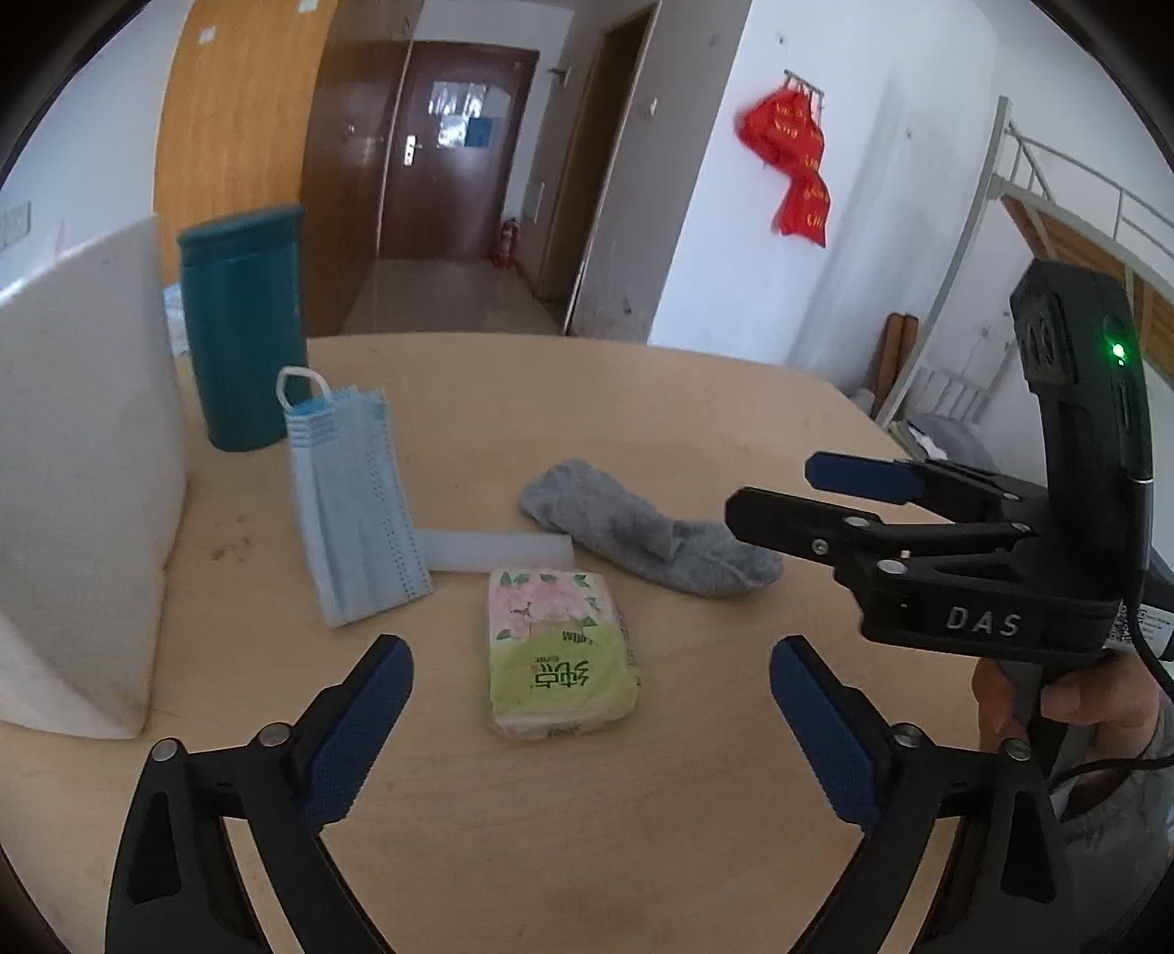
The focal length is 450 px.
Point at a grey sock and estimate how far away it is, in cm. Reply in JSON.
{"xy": [698, 558], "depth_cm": 22.6}
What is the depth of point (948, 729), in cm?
18.3
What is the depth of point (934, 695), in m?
0.202
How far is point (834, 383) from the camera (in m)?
2.028
